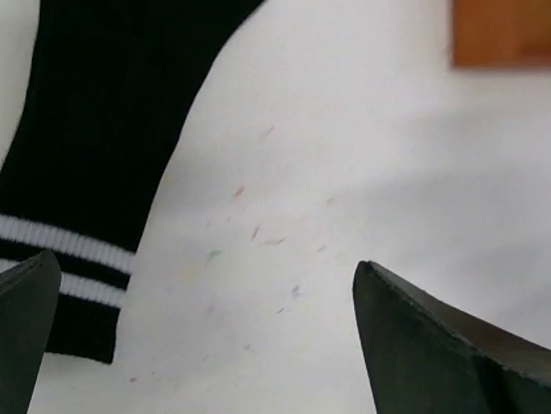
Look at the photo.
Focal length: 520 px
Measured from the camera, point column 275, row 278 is 31.8 centimeters away.
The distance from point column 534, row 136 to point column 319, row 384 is 31.7 centimeters.
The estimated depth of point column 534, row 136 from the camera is 50.2 centimeters.
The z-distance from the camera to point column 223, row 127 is 28.4 centimeters.
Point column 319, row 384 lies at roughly 35.2 centimeters from the camera.
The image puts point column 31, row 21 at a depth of 21.5 centimeters.
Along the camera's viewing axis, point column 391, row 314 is 12.1 centimeters out.
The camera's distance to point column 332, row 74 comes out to 33.2 centimeters.
